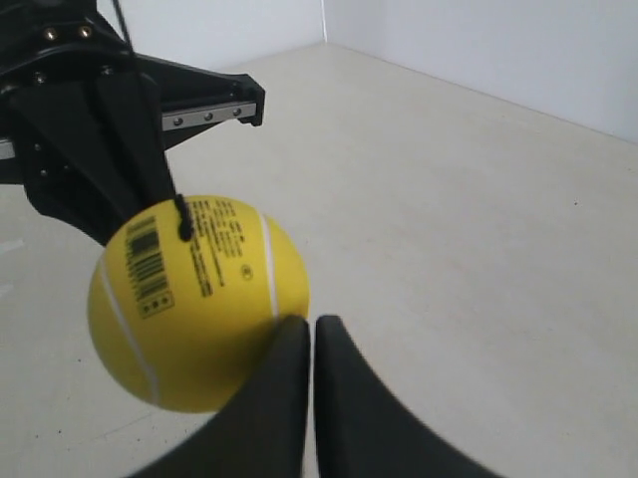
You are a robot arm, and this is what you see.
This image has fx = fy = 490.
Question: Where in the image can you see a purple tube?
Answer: not in view

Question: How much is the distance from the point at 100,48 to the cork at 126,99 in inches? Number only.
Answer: not found

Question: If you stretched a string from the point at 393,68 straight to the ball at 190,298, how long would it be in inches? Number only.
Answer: 30.1

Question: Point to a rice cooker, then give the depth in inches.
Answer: rice cooker not found

